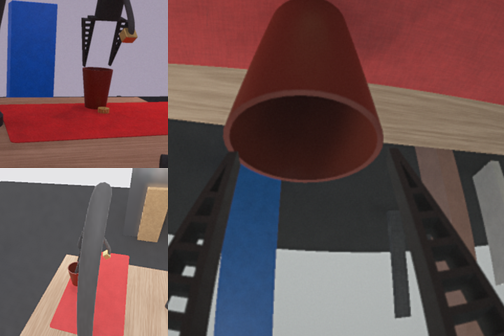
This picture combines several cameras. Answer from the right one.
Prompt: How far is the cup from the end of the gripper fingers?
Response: 59 millimeters.

